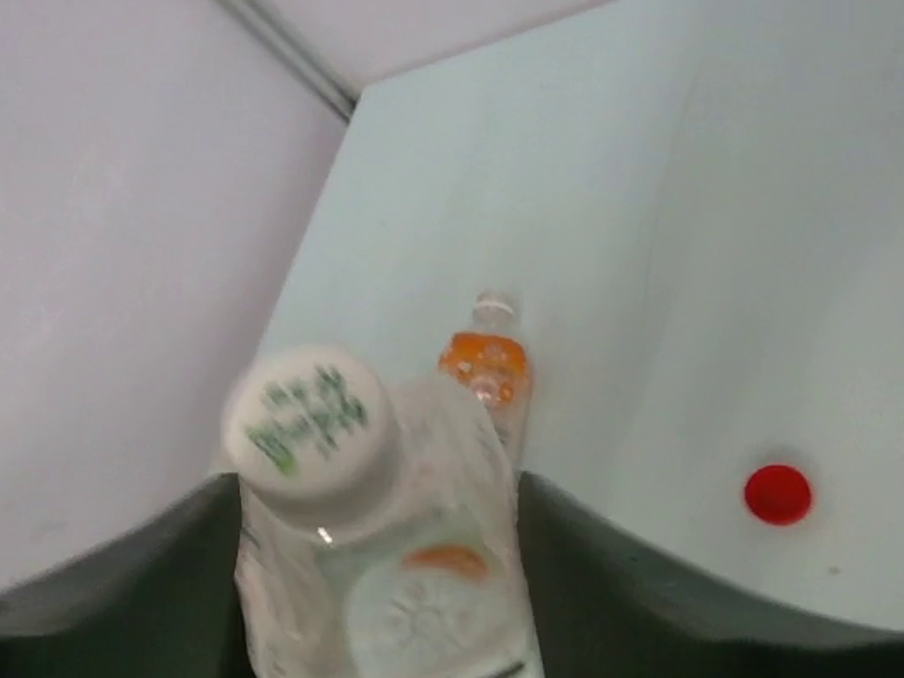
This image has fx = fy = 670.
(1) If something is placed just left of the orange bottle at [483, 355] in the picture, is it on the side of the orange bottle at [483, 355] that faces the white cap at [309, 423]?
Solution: yes
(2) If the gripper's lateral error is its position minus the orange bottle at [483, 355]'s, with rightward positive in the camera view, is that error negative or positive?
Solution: negative
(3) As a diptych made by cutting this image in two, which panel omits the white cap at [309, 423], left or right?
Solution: right
